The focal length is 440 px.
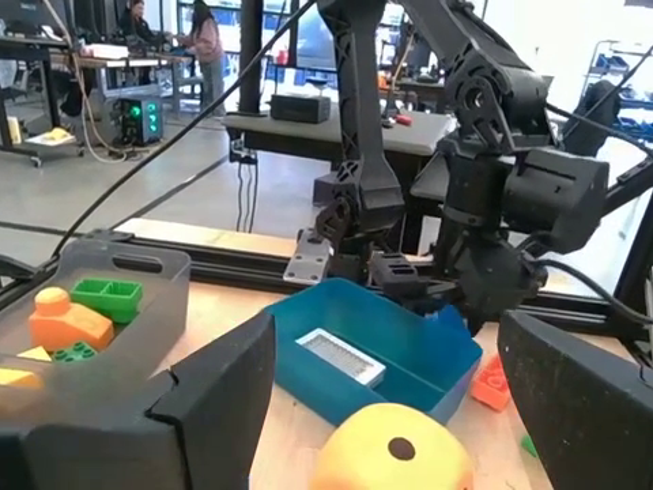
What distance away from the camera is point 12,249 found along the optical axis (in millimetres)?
2466

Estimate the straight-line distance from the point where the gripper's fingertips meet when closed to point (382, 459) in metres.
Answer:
0.18

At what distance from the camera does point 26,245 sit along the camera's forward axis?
2.53 metres

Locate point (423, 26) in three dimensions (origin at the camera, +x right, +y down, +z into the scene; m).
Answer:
(0.091, -0.203, 0.406)

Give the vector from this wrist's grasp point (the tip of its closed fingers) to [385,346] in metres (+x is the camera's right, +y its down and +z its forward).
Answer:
(0.048, 0.085, 0.347)

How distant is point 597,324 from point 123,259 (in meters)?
0.59

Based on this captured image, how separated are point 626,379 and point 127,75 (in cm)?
524.0

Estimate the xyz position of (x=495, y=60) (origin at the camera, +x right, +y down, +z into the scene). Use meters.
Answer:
(0.140, -0.152, 0.357)

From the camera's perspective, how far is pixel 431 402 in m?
0.41

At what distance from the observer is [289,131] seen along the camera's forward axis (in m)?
0.95

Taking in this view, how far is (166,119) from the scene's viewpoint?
5.07m

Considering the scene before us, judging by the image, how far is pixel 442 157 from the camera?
104.6cm

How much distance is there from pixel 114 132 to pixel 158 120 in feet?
1.56

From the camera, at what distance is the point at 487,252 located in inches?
15.36

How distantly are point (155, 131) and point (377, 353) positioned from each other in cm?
463.3

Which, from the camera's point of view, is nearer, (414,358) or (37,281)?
(414,358)

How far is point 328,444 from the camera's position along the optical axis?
0.27 metres

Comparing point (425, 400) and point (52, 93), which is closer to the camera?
point (425, 400)

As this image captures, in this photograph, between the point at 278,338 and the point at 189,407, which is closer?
the point at 189,407

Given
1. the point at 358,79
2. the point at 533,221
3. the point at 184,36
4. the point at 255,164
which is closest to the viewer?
the point at 533,221

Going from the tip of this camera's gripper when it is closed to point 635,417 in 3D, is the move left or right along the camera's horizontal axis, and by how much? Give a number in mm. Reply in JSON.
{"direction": "right", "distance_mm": 30}

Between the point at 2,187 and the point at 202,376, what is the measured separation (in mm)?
4013

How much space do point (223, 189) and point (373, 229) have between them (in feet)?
10.73

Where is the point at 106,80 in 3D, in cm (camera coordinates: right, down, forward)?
(-201.3, -150.6, 411.6)

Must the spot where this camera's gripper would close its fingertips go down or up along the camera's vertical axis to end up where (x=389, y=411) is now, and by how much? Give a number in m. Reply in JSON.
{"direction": "down", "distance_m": 0.091}

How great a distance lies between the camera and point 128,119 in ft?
14.39

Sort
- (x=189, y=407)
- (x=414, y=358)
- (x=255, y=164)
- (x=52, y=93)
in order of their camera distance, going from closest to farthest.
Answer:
(x=189, y=407)
(x=414, y=358)
(x=255, y=164)
(x=52, y=93)
